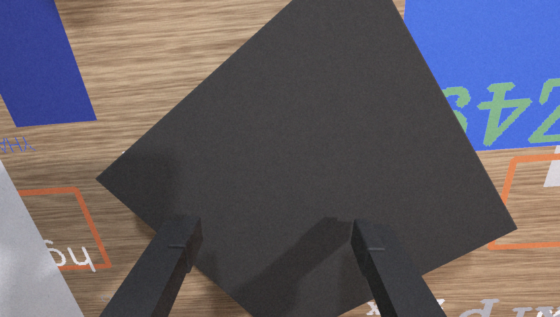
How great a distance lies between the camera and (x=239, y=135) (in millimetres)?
111

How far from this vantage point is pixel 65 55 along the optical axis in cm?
12.5

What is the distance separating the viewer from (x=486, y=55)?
0.119 m

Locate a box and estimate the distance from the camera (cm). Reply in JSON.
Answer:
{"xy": [314, 161], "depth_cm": 11.4}

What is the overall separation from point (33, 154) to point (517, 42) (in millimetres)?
255

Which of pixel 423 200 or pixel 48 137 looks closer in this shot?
pixel 423 200

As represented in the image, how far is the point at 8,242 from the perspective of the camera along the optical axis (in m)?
0.170

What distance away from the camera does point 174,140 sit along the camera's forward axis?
0.112 m

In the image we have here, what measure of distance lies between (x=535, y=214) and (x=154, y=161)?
211 millimetres

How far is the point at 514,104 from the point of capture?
0.417ft

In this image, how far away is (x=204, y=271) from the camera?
14.1cm

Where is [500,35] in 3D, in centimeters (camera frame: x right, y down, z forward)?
(10.0, -5.5, 11.6)

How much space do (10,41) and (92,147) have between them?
0.195ft

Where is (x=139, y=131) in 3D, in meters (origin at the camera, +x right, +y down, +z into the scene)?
(-0.076, -0.015, 0.138)

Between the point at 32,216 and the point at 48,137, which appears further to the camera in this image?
the point at 32,216

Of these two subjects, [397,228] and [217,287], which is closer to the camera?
[397,228]

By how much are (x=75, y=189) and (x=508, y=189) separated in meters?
0.251

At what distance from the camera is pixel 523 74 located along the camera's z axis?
12.2cm
